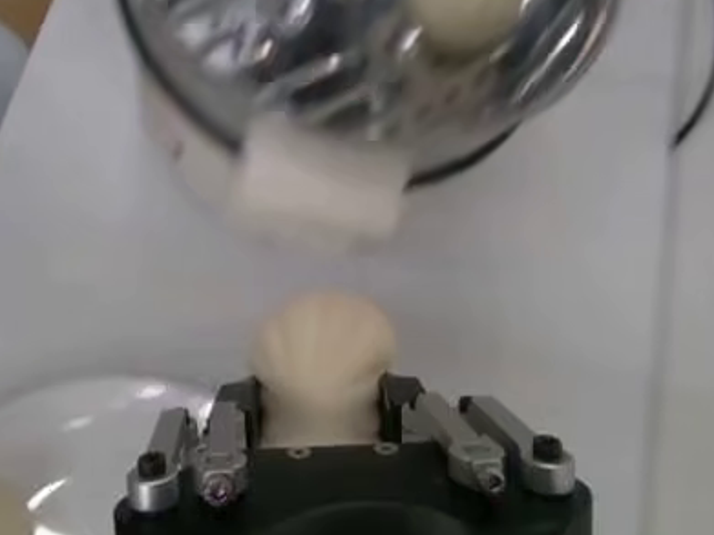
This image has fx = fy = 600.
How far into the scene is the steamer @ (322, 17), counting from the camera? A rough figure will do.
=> 38cm.
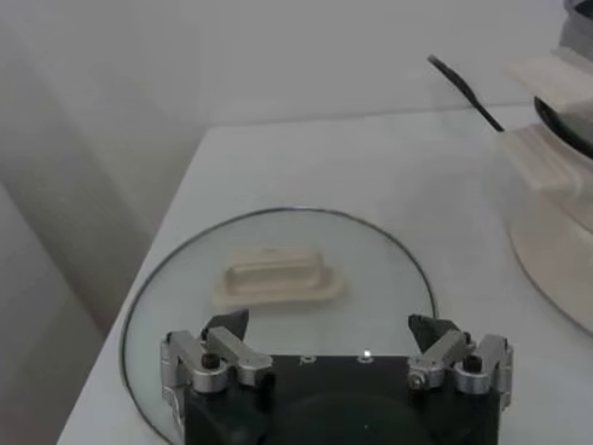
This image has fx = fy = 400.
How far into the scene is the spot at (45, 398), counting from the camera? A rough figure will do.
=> 65cm.
